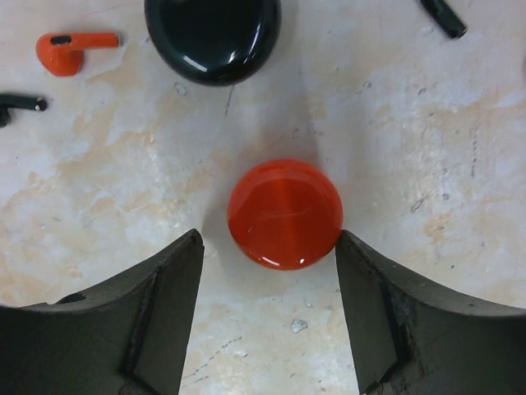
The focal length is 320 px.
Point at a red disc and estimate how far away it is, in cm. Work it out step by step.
Pixel: (285, 214)
Edges: (254, 168), (316, 261)
Apparent span = √((316 - 254)² + (261 - 168)²) = 112 px
Real span ≈ 4.6 cm
Depth = focal length × real span / apparent span = 320 × 4.6 / 112 = 13.1 cm
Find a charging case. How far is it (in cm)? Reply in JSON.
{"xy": [213, 37], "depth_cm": 11.1}
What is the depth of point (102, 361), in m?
0.063
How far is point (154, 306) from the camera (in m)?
0.088
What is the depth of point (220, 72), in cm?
11.6
